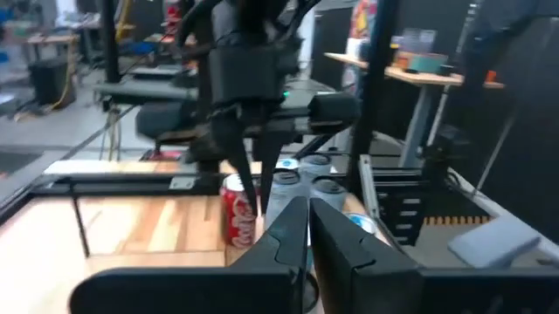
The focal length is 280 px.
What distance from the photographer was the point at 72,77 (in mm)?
3991

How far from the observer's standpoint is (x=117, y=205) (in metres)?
0.601

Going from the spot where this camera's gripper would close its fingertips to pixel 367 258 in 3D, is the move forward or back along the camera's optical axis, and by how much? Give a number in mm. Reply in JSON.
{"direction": "back", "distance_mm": 48}

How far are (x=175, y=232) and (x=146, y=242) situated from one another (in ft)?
0.174

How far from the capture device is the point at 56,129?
3.175 meters

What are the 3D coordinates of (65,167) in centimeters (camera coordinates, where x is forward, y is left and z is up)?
(71.0, 55.0, -2.1)

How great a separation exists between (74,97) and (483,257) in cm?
503.0

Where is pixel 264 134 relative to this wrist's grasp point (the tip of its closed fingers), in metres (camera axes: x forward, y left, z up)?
(0.129, 0.025, 0.040)

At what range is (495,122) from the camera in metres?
2.413

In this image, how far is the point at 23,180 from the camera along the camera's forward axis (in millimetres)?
2177

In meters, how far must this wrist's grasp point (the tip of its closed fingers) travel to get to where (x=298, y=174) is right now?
0.353

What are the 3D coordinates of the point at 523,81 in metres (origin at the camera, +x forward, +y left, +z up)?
(2.181, -1.881, 0.609)

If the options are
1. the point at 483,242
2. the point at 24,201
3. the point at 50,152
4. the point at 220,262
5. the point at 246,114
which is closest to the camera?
the point at 246,114

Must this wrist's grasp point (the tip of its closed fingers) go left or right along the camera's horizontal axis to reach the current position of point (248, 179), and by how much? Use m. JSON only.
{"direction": "left", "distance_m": 0.039}

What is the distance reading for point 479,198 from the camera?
8.466ft

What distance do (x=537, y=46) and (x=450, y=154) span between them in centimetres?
215.8

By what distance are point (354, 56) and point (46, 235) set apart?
345.5 centimetres

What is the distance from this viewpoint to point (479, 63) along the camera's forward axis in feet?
7.459

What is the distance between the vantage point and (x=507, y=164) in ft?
7.783

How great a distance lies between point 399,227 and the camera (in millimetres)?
786

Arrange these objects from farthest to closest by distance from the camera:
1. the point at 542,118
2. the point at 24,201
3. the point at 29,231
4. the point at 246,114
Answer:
the point at 542,118
the point at 24,201
the point at 29,231
the point at 246,114

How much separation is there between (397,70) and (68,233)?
8.403 feet

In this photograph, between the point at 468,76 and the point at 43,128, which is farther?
the point at 43,128

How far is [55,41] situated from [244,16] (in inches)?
204.04

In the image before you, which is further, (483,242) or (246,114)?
(483,242)

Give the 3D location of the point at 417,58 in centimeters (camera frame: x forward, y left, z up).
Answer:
(245.4, -117.8, 88.1)

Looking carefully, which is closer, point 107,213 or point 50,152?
point 107,213
